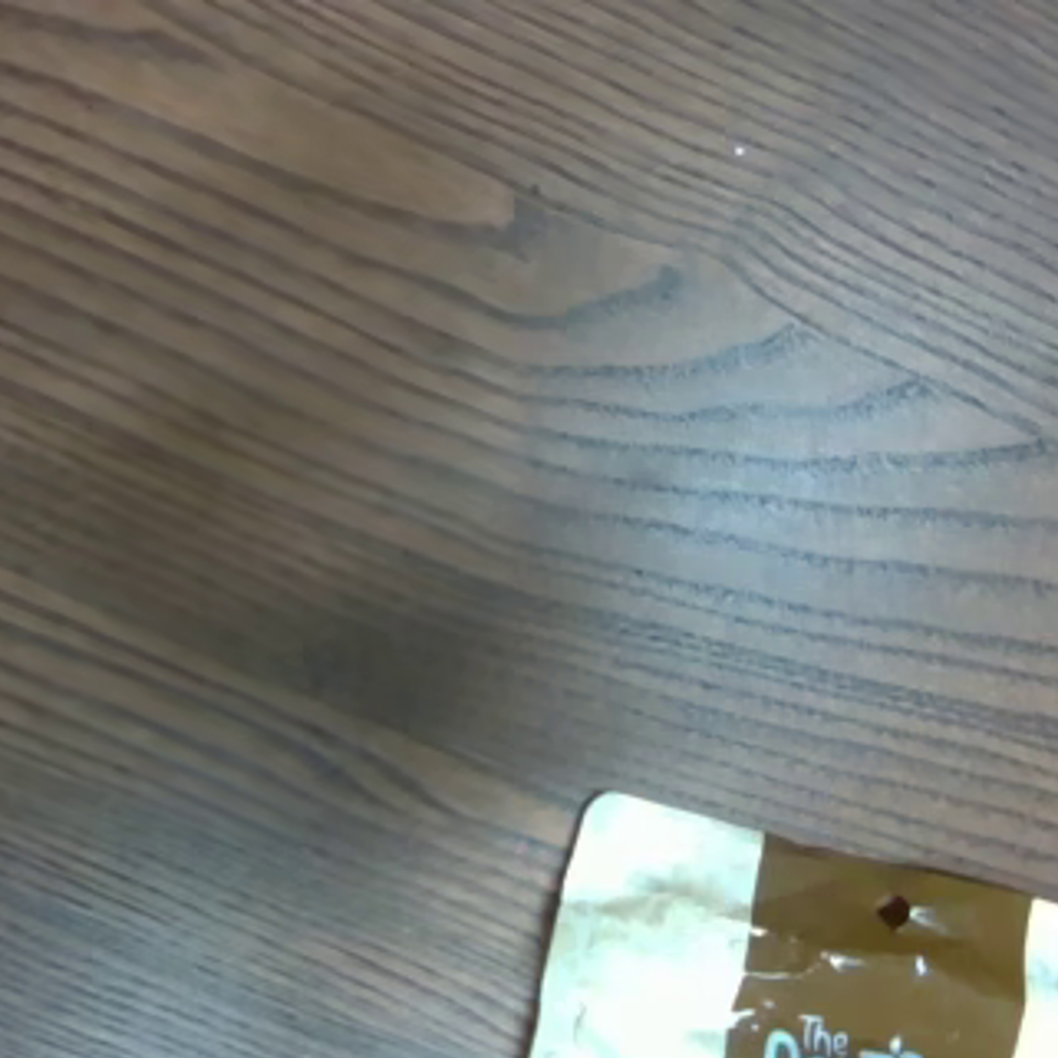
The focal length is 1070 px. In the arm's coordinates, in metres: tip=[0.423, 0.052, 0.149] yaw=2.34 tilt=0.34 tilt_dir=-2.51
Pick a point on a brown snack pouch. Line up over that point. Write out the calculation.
Brown snack pouch: at (819, 1010)
Spot straight below the gripper: (481, 659)
Error right in the picture ≈ 0.085 m
Error up in the picture ≈ -0.088 m
Picture right, in the arm's axes = (cos(yaw), sin(yaw)) = (cos(2.34), sin(2.34)) = (-0.696, 0.718)
Picture up, in the arm's axes = (-sin(yaw), cos(yaw)) = (-0.718, -0.696)
Move = error right × picture right + error up × picture up = 0.085 × (-0.696, 0.718) + (-0.088) × (-0.718, -0.696) = (0.004, 0.122) m
New position = tip + move = (0.423, 0.052) + (0.004, 0.122) = (0.427, 0.174) m
Length of the move = √(0.004² + 0.122²) = 0.122 m
Already lined up (within 0.02 m)? 0.122 ≥ 0.02, so no
